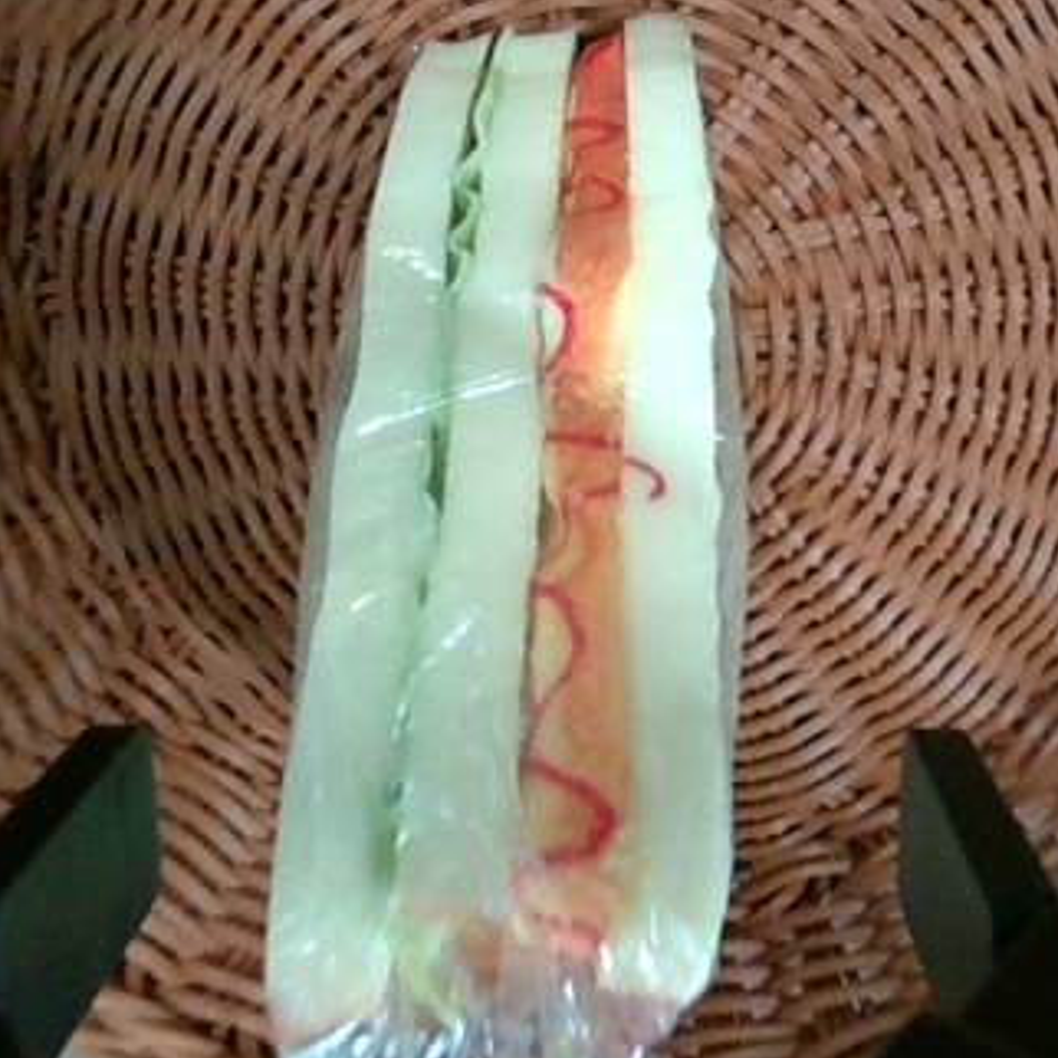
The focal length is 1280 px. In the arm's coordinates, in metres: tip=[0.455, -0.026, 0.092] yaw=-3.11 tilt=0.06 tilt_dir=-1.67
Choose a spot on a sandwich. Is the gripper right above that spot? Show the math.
Sandwich: pixel (527, 602)
Spot straight below the gripper: (538, 760)
Error right in the image ≈ 0.000 m
Error up in the image ≈ 0.024 m
Image right, in the arm's axes = (cos(yaw), sin(yaw)) = (cos(-3.11), sin(-3.11)) = (-1.000, -0.032)
Image up, in the arm's axes = (-sin(yaw), cos(yaw)) = (0.032, -1.000)
Move = error right × image right + error up × image up = 0.000 × (-1.000, -0.032) + 0.024 × (0.032, -1.000) = (0.001, -0.024) m
Goal = tip + move = (0.455, -0.026) + (0.001, -0.024) = (0.456, -0.050) m
Length of the move = √(0.001² + (-0.024)²) = 0.024 m
Lined up (within 0.02 m)? 0.024 ≥ 0.02, so no
